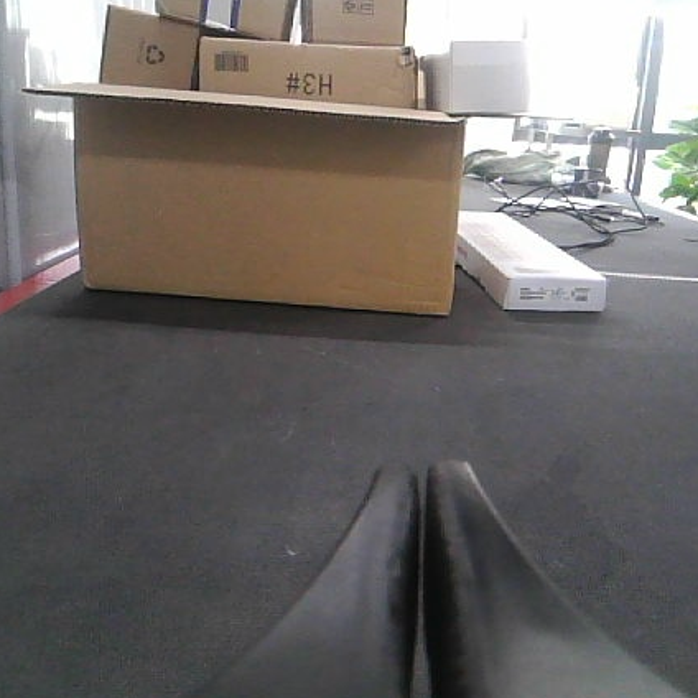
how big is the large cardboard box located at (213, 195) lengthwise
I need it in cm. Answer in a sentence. The estimated length of the large cardboard box located at (213, 195) is 43.9 centimeters.
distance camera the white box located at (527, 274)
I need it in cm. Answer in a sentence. The white box located at (527, 274) sits 105.6 centimeters from the camera.
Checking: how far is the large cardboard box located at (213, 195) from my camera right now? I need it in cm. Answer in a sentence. From the viewpoint of this photo, the large cardboard box located at (213, 195) is 94.4 centimeters away.
